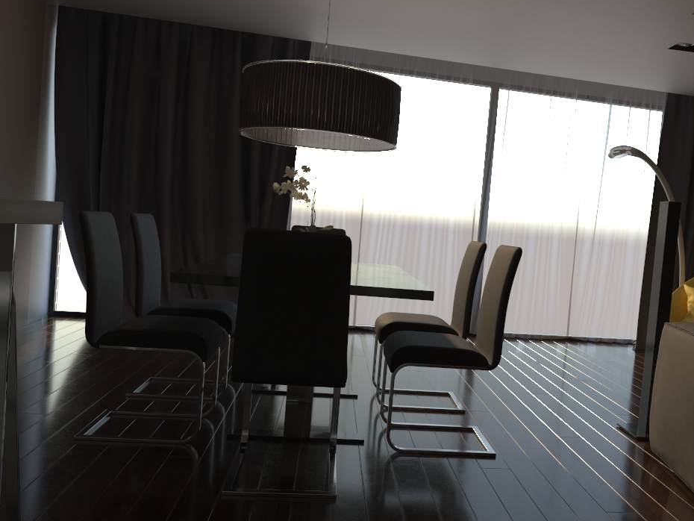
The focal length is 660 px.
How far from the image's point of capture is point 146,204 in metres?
5.76

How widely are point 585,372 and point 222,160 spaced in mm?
3515

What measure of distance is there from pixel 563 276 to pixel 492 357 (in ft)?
12.6

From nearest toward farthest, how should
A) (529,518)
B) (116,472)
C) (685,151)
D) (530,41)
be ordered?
(529,518)
(116,472)
(530,41)
(685,151)

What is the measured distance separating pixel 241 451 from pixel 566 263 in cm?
455

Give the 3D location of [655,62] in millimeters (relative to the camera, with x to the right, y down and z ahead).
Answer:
(2462, -1586, 5012)

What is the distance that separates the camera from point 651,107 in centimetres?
640

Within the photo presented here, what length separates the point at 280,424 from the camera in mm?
3269

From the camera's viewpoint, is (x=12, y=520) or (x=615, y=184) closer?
(x=12, y=520)

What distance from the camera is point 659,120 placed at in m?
6.49

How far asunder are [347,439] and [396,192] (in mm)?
3527

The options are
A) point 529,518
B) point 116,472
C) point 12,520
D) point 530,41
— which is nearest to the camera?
point 12,520

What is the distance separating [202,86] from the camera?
5.72 metres

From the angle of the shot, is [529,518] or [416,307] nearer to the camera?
[529,518]

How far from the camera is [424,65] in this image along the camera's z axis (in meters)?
6.17

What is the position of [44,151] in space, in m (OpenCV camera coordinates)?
(-2.41, -0.87, 5.57)

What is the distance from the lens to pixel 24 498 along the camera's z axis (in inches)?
91.7

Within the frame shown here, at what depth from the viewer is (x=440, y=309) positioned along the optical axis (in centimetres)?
632

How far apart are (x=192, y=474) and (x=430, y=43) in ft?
12.7

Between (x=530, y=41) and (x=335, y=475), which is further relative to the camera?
(x=530, y=41)

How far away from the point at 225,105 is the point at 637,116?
407 centimetres

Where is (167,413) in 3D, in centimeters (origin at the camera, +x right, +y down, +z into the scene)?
(-86, 74, 330)

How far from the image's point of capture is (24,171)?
518cm
